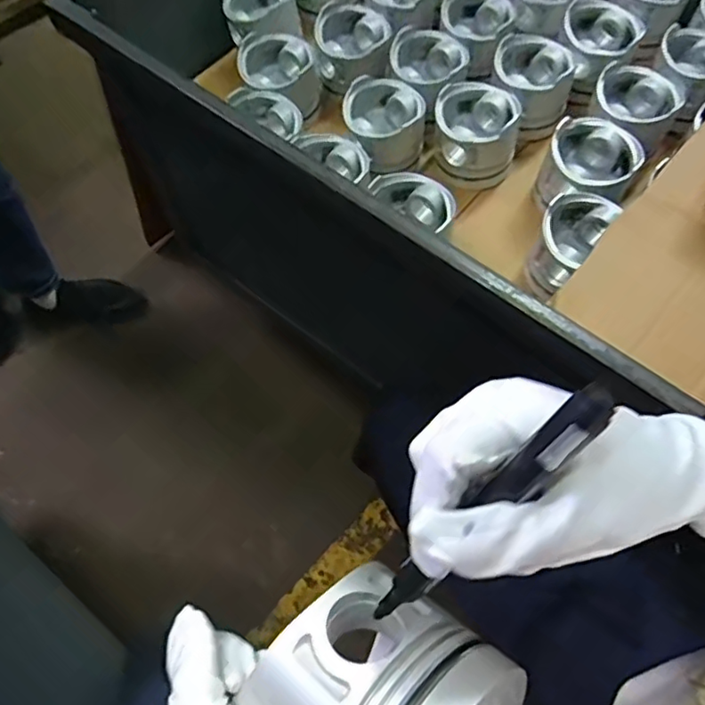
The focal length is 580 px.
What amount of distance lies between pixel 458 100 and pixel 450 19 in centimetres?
13.0

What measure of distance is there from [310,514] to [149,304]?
0.62 m

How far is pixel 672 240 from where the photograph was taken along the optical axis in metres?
0.61

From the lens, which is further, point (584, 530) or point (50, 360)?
point (50, 360)

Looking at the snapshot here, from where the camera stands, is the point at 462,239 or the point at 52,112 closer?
the point at 462,239

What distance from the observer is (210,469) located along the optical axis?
1.48 meters

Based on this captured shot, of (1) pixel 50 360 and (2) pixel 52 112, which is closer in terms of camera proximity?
(1) pixel 50 360

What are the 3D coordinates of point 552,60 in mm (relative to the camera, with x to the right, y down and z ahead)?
(267, -391, 777)

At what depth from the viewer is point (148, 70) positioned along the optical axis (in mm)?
653

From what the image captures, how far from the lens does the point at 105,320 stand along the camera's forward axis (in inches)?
52.31

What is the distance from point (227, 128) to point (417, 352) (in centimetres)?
31.4

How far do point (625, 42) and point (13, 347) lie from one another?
51.23 inches

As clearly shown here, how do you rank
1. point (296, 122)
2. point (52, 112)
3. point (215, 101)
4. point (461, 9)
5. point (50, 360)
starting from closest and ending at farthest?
point (215, 101)
point (296, 122)
point (461, 9)
point (50, 360)
point (52, 112)

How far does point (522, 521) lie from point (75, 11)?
777 millimetres

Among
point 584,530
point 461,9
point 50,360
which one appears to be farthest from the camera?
point 50,360

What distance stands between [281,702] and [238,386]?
1205mm

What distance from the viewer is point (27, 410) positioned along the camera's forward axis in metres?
1.32

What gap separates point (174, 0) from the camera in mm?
1088

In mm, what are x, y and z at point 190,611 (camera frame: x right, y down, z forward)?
(-83, 132, 297)

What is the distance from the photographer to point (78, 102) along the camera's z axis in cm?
160.3

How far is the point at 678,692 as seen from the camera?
29.4 cm

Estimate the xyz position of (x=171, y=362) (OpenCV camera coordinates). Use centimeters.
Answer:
(-43.7, 2.5, 140.1)

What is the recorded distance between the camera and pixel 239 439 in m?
1.47
